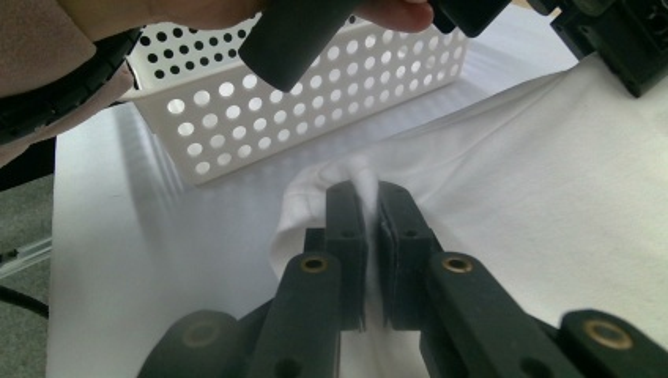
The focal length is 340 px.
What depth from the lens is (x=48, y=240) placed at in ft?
3.463

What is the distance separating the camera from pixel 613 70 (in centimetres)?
11.4

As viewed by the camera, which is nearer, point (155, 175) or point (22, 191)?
point (155, 175)

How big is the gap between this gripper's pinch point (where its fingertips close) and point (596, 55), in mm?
104

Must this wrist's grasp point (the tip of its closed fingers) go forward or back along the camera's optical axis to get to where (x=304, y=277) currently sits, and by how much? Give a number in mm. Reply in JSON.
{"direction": "back", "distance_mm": 47}

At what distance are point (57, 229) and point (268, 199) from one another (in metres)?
0.129

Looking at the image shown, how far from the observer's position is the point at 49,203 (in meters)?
1.167

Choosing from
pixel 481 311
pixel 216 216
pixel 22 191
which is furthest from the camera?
pixel 22 191

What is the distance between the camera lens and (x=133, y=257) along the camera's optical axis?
0.190m

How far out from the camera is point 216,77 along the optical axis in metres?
0.181

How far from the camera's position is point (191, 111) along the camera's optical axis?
0.607 feet

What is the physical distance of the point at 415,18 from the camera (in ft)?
0.400

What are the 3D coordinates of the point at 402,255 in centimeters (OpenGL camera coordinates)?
(1.5, -1.5, -7.5)

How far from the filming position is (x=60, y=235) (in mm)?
203

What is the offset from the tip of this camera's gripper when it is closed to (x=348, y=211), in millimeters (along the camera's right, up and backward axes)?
(-5, 0, 24)

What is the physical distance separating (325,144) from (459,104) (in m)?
0.115

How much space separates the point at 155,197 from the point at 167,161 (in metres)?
0.035

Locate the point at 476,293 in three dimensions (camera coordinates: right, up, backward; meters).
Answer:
(0.025, -0.019, -0.060)

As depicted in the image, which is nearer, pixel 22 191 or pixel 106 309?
pixel 106 309

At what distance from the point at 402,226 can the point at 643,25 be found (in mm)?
121

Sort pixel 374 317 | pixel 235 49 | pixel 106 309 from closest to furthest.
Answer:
1. pixel 374 317
2. pixel 106 309
3. pixel 235 49

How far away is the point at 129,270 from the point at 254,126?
0.350 feet

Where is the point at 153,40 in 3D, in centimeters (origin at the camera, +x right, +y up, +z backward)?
(-15.5, 12.8, -29.3)

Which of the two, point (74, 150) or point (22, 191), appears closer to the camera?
point (74, 150)

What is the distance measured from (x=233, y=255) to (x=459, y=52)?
0.227m

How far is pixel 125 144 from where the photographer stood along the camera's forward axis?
262mm

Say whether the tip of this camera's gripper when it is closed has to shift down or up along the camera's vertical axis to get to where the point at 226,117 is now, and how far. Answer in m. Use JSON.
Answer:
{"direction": "up", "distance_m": 0.048}
